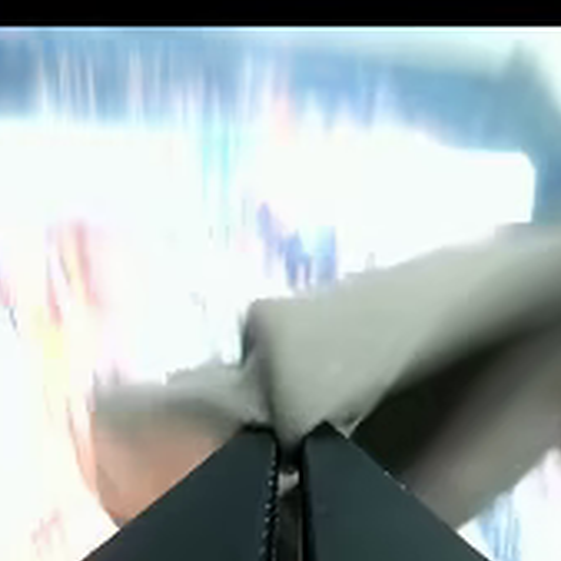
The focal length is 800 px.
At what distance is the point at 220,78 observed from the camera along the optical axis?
96.5 centimetres

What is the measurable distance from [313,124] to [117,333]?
1.351 ft

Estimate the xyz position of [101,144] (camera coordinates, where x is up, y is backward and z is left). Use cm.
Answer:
(13.8, -81.9, 18.2)

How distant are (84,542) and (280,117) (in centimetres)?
56.8

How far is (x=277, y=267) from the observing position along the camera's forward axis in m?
0.802

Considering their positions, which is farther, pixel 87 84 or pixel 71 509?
pixel 87 84

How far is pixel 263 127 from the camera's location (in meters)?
0.935

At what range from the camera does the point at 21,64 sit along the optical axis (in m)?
0.849

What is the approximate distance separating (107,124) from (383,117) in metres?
0.371

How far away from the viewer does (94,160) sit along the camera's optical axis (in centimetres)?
80.2

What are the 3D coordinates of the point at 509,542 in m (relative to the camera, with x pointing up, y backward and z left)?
(-0.228, -0.684, -0.199)

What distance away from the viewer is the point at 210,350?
0.710 meters

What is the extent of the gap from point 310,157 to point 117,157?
23.1cm

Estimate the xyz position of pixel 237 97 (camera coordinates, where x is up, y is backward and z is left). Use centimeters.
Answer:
(21.5, -95.1, 5.1)

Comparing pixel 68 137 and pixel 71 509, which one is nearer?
pixel 71 509

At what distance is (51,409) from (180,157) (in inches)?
13.27

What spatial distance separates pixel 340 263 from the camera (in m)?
0.838

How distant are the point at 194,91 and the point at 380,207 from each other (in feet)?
0.827

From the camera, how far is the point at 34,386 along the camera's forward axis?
625 mm

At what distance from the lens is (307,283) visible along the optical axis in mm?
803

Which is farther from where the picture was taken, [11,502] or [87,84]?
[87,84]
